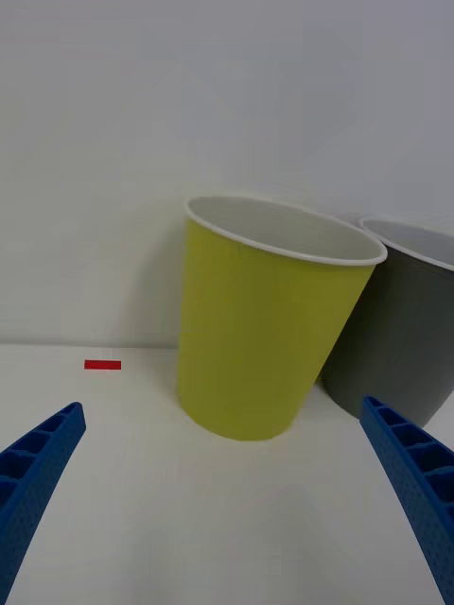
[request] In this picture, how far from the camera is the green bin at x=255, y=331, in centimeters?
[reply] about 34.4 cm
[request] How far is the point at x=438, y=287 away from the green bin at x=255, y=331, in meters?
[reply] about 0.193 m
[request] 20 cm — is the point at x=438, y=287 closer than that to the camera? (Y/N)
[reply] N
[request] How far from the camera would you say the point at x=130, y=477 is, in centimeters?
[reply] about 34.7 cm
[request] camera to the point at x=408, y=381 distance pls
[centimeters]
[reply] about 43.5 cm
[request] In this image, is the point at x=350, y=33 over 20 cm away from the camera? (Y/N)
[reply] Y
